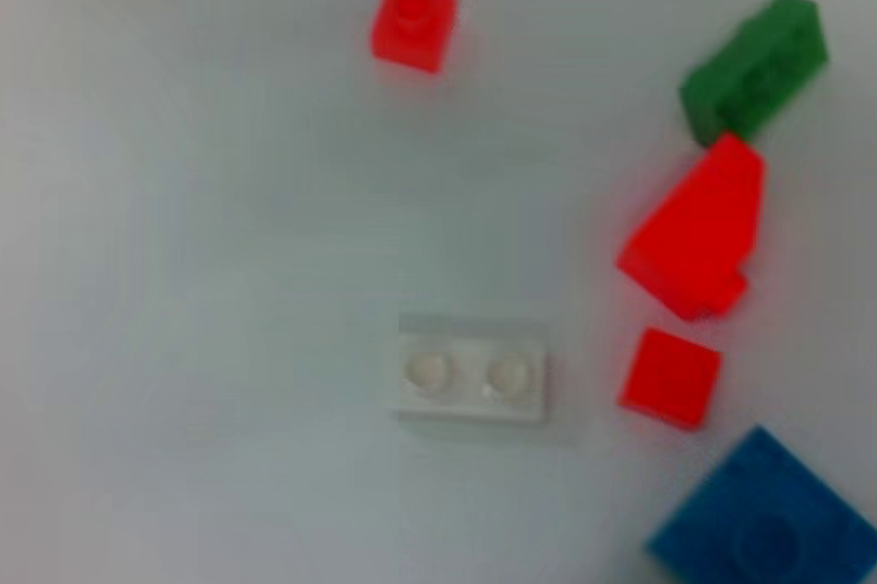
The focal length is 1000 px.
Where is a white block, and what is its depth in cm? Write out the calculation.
Location: (472, 371)
Edges: (398, 365), (550, 374)
Apparent span = sqrt((550 - 398)**2 + (374 - 365)**2) = 152 px
Physical span ~ 3.1 cm
Distance from the camera = focal length * physical span / apparent span = 1000 * 3.1 / 152 = 20.4 cm
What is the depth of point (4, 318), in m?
0.215
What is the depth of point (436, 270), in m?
0.213
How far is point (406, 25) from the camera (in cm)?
21.7
